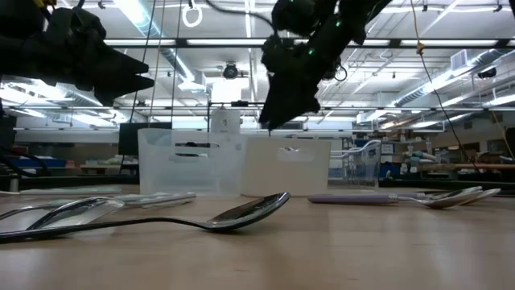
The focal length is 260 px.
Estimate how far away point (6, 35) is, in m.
0.349
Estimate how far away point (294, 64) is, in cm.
34.8
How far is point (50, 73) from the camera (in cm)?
36.2
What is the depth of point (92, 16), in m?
0.381
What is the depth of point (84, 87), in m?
0.398
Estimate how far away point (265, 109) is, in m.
0.423
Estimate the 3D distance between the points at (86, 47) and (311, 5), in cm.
32.9
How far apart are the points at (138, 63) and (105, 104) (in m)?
0.125
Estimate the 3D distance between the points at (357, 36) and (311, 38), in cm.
7.4
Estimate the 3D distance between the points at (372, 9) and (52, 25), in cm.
44.3
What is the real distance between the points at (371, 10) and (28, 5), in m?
0.499
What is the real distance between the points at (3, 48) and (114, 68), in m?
0.139
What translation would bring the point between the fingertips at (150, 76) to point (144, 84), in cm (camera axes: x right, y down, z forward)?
-1.7, 0.8, 1.7
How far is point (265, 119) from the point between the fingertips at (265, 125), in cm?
2.6
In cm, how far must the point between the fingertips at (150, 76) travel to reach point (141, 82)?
2.9
